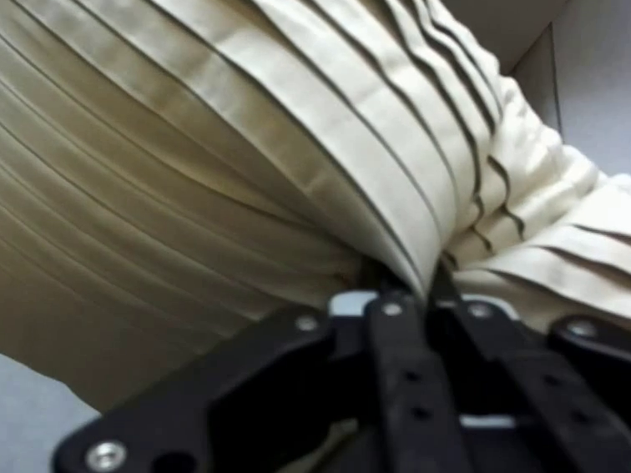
- Determine whether the surface at [598, 137] is positioned at a distance of less than 2 metres from the camera. Reply YES or NO.
- YES
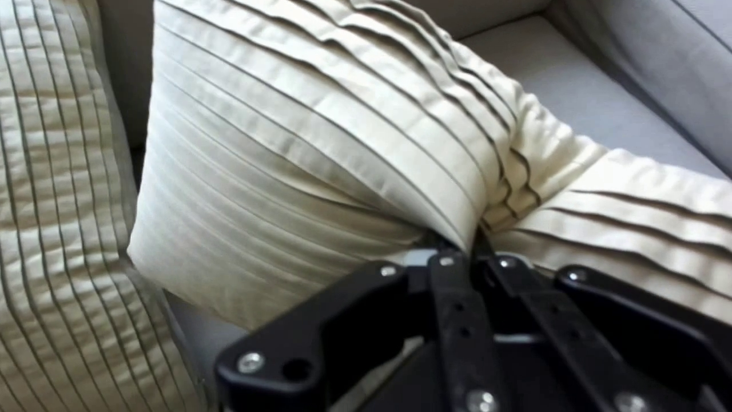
- Determine whether the surface at [429, 351] is positioned at a distance of less than 0.043 metres from the camera. Reply YES or NO.
- NO
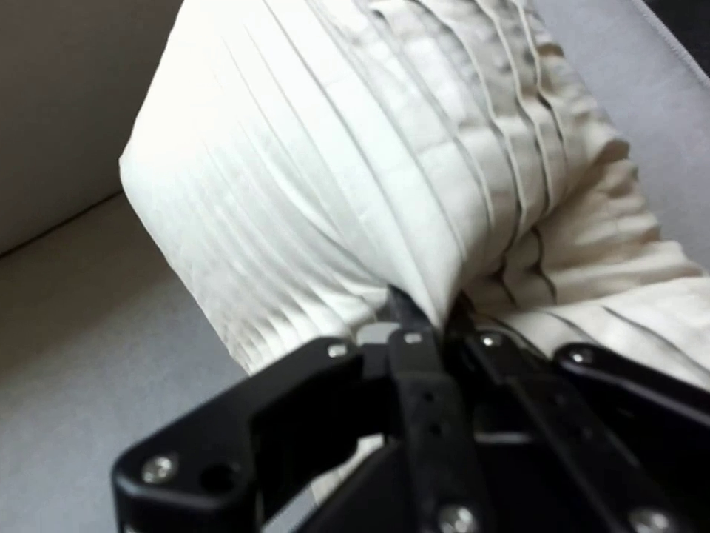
- Determine whether the surface at [212, 363] is positioned at a distance of less than 0.35 metres from the camera. Reply YES or NO.
- NO
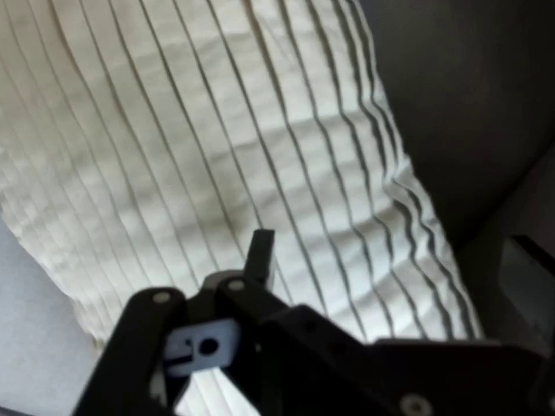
- Determine whether the surface at [120, 157] is positioned at a distance of less than 0.08 metres from the camera. Reply YES or NO.
- NO
